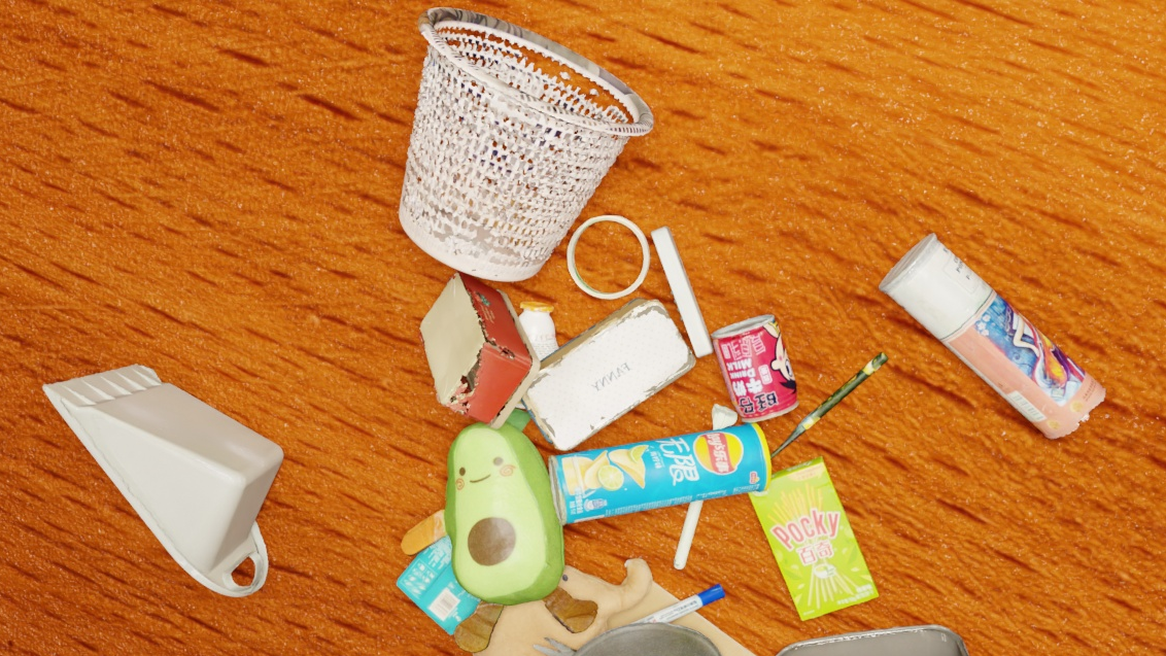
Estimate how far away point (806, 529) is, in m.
0.97
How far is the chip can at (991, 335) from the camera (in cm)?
88.7
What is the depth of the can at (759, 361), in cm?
94.0
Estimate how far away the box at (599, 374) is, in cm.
94.5
